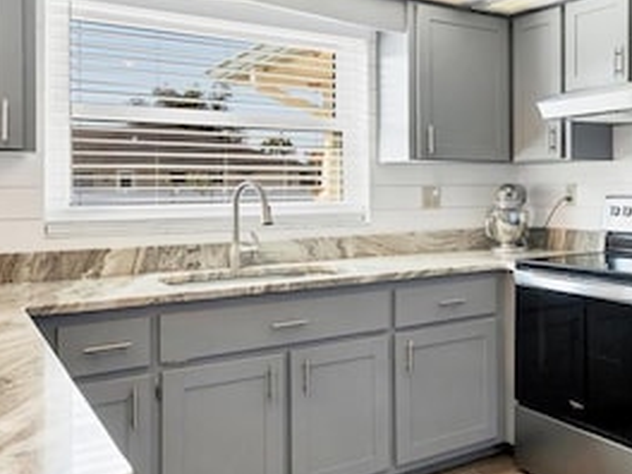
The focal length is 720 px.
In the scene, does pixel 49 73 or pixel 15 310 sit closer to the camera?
pixel 15 310

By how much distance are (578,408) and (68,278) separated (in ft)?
6.55

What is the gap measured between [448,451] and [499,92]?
1.73 m

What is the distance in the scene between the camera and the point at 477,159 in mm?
3424

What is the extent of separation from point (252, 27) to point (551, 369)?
200cm

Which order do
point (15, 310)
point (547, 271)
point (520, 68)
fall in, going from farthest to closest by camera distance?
point (520, 68) > point (547, 271) > point (15, 310)

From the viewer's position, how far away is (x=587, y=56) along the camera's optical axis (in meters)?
2.97

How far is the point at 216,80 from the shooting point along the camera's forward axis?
333 centimetres

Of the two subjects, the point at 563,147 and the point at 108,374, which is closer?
the point at 108,374

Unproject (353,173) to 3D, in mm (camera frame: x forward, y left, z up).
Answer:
(3589, -203, 316)

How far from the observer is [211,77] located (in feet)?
10.9

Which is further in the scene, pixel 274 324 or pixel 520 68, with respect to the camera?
pixel 520 68

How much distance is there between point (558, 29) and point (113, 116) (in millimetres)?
1951

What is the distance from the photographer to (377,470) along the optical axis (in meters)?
2.88

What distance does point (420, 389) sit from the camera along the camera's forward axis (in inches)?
116

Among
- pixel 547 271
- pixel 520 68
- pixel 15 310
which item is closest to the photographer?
pixel 15 310

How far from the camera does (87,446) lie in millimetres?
1036

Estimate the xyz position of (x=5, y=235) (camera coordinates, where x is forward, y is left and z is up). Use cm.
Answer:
(293, 107, 1)

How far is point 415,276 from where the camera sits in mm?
2859

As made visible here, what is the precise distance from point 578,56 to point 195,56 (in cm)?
168

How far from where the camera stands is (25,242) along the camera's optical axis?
2956mm

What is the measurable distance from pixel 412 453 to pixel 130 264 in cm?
135

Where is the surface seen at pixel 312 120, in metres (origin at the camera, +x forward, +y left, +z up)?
(3.50, -0.01, 0.56)
